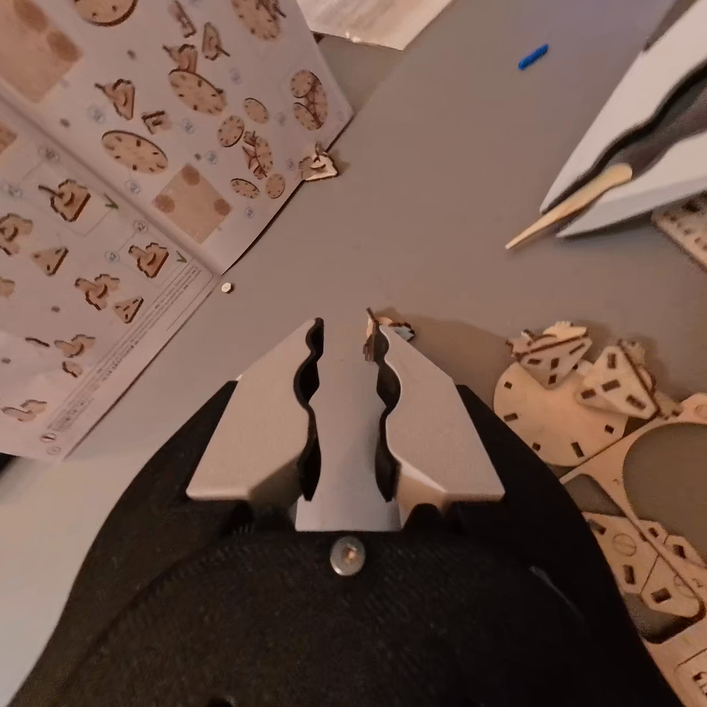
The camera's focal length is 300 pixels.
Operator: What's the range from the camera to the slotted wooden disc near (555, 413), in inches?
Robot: Maybe 5.6 in.
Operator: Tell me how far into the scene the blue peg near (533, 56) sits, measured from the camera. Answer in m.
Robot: It's 0.224 m away.
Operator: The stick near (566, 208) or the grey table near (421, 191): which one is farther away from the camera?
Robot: Farther: the grey table
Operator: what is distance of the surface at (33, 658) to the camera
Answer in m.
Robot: I'd say 0.170 m.
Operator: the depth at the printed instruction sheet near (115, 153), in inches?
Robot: Roughly 6.9 in.
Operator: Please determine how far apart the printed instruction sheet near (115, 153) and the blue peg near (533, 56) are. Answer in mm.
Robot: ~300 mm
